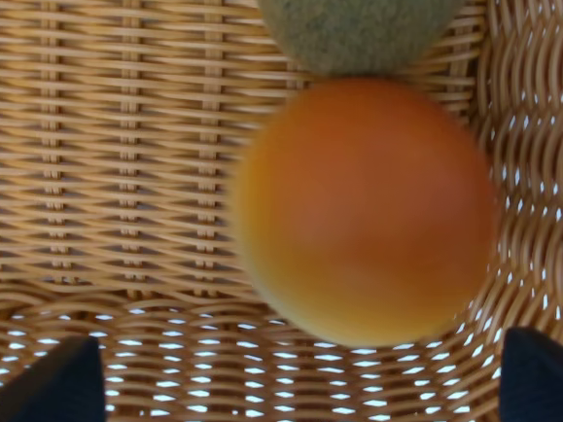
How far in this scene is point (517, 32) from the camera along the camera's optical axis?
16.9 cm

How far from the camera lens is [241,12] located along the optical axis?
0.18m

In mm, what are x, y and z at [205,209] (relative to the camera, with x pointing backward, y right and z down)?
(-197, -25, 0)

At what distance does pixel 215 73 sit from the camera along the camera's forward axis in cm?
18.6

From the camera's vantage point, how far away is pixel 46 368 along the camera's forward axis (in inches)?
3.86

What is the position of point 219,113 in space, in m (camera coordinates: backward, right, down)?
(-0.189, -0.020, -0.031)

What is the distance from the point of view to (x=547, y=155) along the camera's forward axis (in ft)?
0.53

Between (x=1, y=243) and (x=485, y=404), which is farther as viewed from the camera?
(x=1, y=243)

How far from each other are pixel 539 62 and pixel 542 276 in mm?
58

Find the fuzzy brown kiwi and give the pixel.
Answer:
(361,16)

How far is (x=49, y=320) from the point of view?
7.65 inches

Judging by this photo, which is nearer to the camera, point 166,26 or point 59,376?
point 59,376

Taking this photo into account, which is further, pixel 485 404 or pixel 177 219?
pixel 177 219

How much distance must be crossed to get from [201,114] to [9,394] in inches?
4.60

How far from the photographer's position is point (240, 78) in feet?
0.61

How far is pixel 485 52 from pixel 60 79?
13.2 cm

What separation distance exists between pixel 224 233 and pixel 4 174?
7.4cm

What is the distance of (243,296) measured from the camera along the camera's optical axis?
8.05 inches
